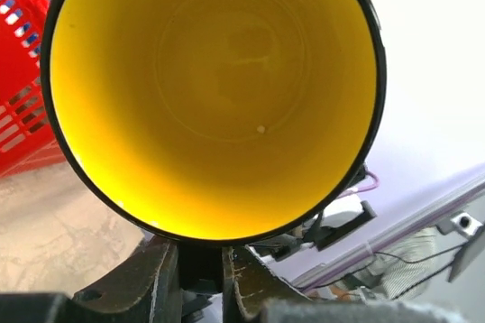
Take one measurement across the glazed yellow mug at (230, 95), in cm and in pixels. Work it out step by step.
True span ≈ 9.2 cm
Edges: (44, 95), (384, 95)
Apparent span = 384 − 44 = 340 px
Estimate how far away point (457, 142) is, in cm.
76.7
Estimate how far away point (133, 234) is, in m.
0.796
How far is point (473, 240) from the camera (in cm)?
70.4
